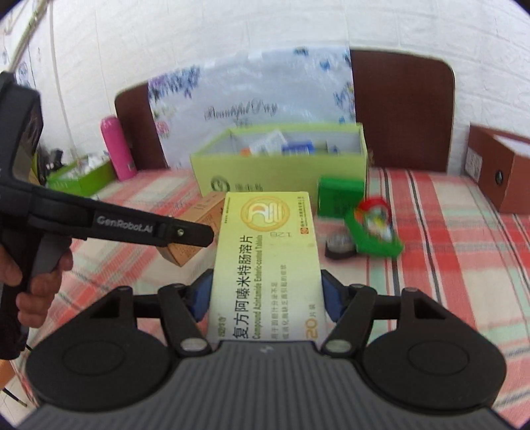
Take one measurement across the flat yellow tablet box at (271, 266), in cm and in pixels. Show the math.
Real size ≈ 5.7 cm
Opposite edges: (214, 267), (319, 266)
Size in pixels = √((319 - 214)² + (267 - 266)²) = 105 px
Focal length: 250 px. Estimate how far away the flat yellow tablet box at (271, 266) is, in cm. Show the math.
Distance = focal length × real size / size in pixels = 250 × 5.7 / 105 = 13.6 cm
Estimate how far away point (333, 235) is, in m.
0.295
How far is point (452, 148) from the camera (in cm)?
39.6
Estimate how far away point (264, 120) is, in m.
0.491
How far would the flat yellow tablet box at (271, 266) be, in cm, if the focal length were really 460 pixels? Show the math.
Distance = focal length × real size / size in pixels = 460 × 5.7 / 105 = 25.0 cm
